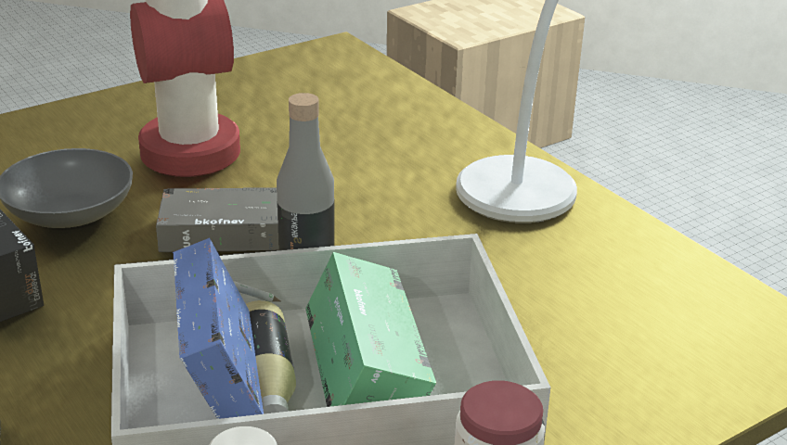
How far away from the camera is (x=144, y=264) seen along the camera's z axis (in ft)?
3.87

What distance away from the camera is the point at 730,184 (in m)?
3.10

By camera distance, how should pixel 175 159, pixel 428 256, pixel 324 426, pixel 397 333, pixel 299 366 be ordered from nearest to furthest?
pixel 324 426
pixel 397 333
pixel 299 366
pixel 428 256
pixel 175 159

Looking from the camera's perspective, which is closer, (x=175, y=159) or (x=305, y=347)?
(x=305, y=347)

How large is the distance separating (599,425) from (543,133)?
7.179 ft

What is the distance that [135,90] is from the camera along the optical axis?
1.70 meters

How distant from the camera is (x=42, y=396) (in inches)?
43.91

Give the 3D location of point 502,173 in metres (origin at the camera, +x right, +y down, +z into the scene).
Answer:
(0.139, -0.062, 1.474)

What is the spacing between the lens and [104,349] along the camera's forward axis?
1.18 m

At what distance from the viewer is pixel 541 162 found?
150.2cm

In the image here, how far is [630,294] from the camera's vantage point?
1.28 metres

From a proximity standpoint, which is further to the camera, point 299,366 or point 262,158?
point 262,158

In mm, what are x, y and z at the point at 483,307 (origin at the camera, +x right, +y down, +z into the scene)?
(94, 89, 1215)

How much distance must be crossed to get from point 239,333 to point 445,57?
1.99m

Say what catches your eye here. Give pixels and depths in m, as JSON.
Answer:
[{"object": "bowl", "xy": [65, 186], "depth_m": 1.444}, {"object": "box", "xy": [366, 335], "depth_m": 1.054}]

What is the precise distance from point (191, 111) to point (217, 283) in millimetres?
474

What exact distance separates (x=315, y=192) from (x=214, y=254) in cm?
14.5

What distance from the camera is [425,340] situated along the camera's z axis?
3.930 feet
